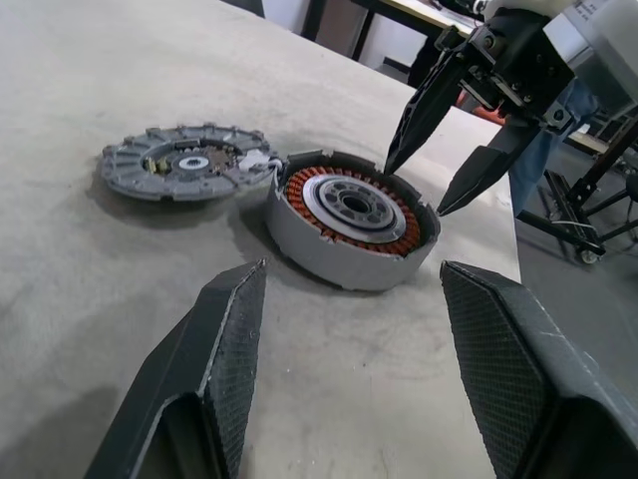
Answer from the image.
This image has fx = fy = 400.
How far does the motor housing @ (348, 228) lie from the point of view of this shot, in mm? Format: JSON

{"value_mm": 192}

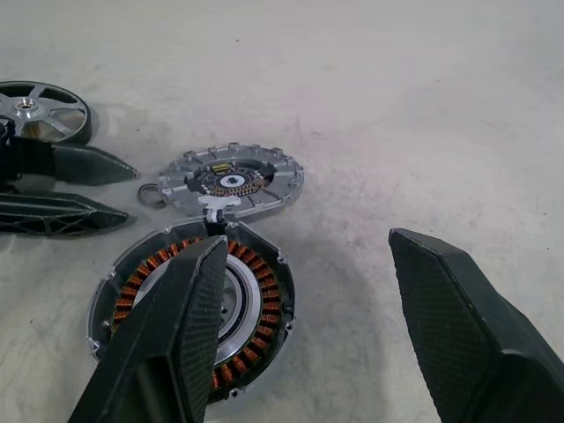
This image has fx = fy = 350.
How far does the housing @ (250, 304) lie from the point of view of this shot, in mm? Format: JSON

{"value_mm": 161}

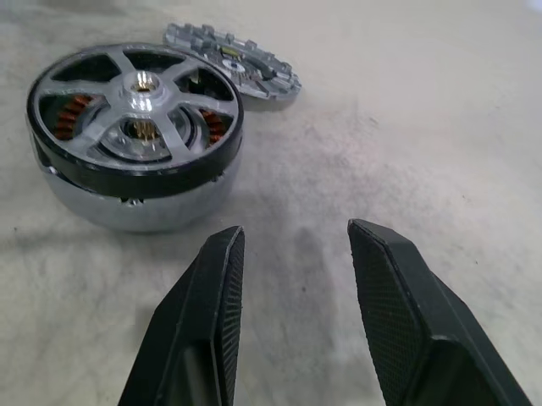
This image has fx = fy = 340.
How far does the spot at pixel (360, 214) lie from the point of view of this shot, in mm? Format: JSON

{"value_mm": 177}

